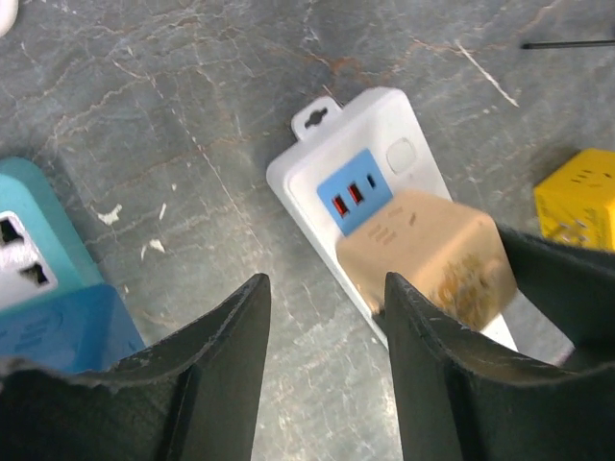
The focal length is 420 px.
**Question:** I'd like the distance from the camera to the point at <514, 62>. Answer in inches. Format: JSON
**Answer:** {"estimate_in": 10.1}

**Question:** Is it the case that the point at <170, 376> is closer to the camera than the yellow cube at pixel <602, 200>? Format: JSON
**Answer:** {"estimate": true}

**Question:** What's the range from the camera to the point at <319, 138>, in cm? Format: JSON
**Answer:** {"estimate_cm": 20.1}

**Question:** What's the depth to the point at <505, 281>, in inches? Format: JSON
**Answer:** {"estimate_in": 7.2}

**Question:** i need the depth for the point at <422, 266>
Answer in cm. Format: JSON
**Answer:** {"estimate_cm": 16.5}

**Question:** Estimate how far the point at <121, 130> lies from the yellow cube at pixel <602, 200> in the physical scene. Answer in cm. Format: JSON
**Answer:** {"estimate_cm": 28.3}

